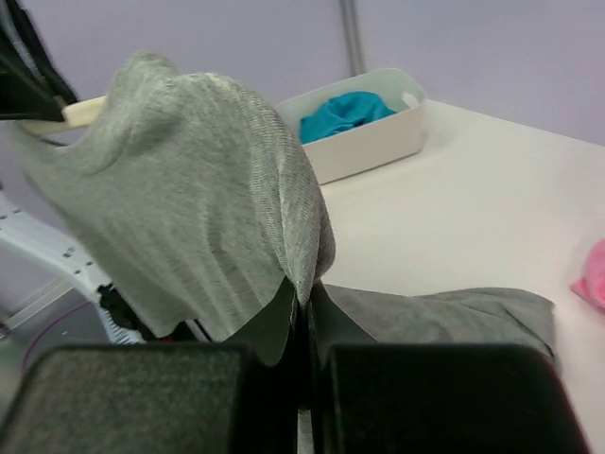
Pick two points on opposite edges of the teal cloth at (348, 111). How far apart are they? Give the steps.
Actual span ~ 18.2 cm
Endpoints: (301, 127), (381, 100)
Span in the image = sqrt((381 - 301)**2 + (127 - 100)**2) = 84 px
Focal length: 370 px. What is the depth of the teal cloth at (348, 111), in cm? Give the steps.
Depth = focal length * actual span / span in the image = 370 * 18.2 / 84 = 80.2 cm
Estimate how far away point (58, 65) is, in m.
0.616
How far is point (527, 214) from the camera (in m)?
0.605
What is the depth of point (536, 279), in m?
0.523
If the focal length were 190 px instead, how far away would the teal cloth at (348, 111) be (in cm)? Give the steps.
Depth = focal length * actual span / span in the image = 190 * 18.2 / 84 = 41.2 cm
